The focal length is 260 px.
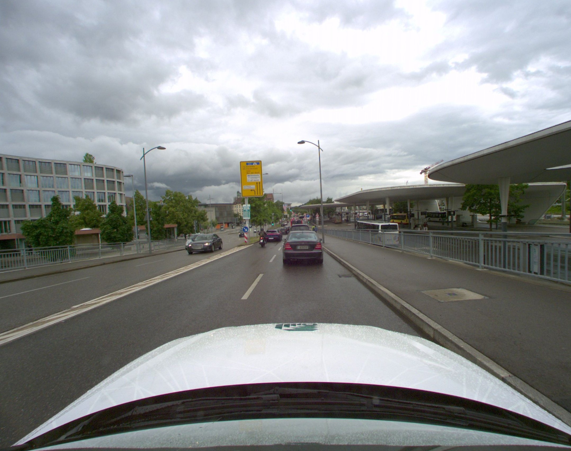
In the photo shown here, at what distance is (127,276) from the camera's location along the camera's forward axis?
9.42m

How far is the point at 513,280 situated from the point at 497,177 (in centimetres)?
1786

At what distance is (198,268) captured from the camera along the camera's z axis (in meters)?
10.1

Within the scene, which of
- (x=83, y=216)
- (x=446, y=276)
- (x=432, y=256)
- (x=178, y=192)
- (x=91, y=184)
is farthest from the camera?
(x=91, y=184)

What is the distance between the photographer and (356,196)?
44.2 meters

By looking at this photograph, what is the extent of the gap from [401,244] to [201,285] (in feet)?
30.0

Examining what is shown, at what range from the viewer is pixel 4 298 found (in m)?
6.90

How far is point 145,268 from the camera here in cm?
1202

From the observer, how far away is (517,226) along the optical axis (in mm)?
47772

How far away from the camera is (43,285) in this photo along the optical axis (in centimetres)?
863

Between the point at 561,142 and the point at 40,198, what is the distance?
9143 centimetres

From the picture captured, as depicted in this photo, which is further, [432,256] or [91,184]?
[91,184]

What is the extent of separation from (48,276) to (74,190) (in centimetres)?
7724

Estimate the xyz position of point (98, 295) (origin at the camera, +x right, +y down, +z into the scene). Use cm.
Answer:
(-469, 173, 661)

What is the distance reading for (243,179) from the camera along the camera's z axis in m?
27.0

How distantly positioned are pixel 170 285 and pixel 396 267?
657 cm

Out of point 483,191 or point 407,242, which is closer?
point 407,242

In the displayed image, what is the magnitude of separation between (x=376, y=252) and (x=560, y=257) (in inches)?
830

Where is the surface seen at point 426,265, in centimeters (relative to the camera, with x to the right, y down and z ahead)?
(433, 121, 778)

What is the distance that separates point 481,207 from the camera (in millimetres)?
30940

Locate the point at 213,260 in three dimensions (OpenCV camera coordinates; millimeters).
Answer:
(-3532, 1681, 12714)

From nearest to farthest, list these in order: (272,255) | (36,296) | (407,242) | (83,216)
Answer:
(36,296)
(407,242)
(272,255)
(83,216)
